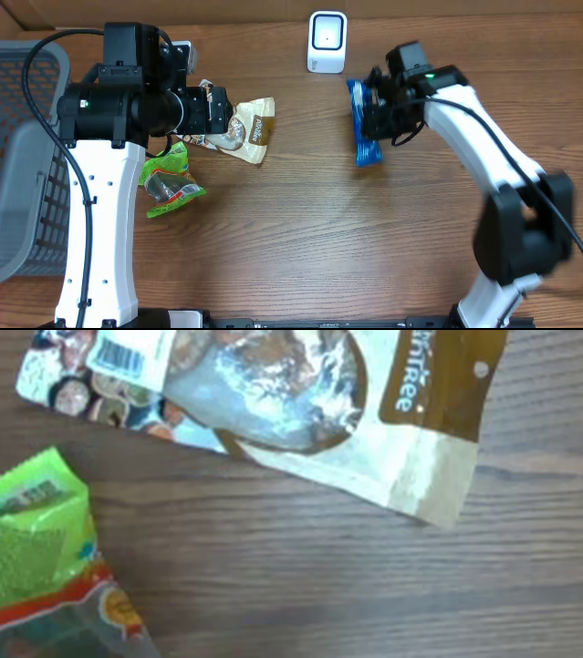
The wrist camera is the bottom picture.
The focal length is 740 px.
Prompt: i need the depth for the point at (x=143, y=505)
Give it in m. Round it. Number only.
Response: 0.38

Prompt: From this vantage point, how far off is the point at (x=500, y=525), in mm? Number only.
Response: 386

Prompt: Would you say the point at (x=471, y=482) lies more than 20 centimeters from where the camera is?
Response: yes

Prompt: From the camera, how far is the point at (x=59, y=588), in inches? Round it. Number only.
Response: 14

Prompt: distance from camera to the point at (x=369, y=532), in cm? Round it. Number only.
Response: 39

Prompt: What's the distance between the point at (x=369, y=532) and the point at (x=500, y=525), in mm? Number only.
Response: 71

